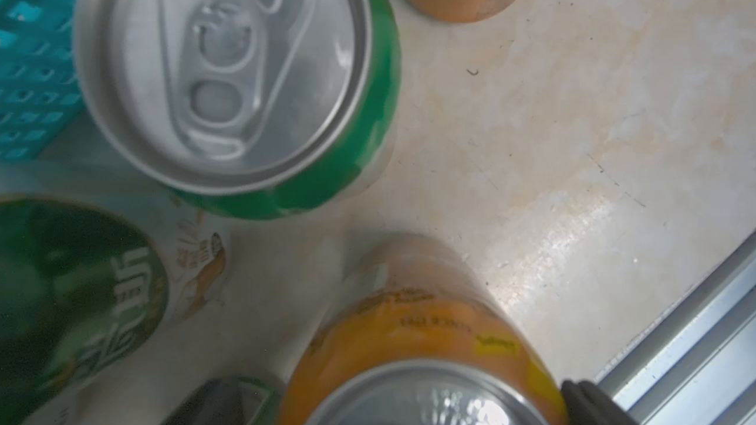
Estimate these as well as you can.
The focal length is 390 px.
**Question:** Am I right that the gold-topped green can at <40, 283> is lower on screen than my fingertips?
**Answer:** No

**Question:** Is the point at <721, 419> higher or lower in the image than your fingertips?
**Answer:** Lower

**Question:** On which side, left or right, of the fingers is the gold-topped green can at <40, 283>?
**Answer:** Left

